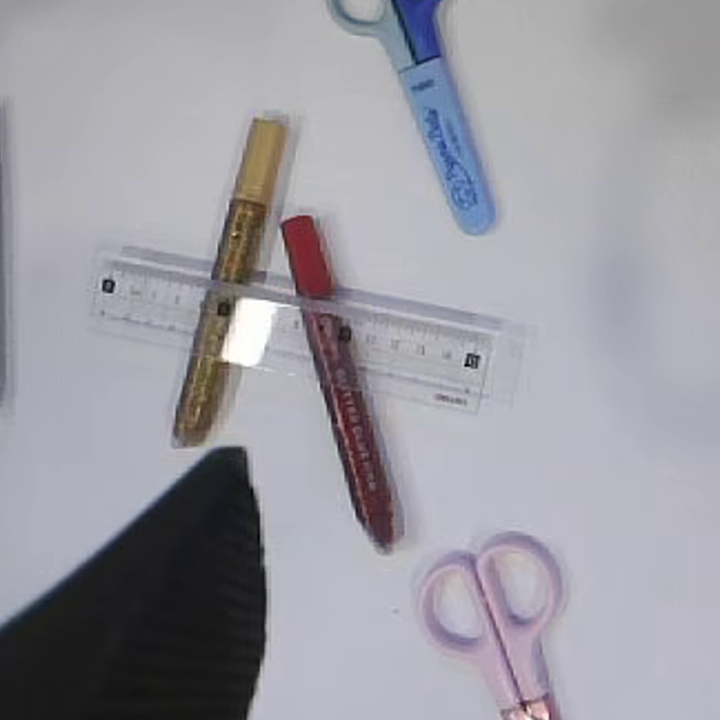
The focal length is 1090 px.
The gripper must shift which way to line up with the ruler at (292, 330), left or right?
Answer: left
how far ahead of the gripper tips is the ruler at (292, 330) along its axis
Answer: 10.6in
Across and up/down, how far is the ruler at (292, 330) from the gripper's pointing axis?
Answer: 3.1in left / 5.1in down
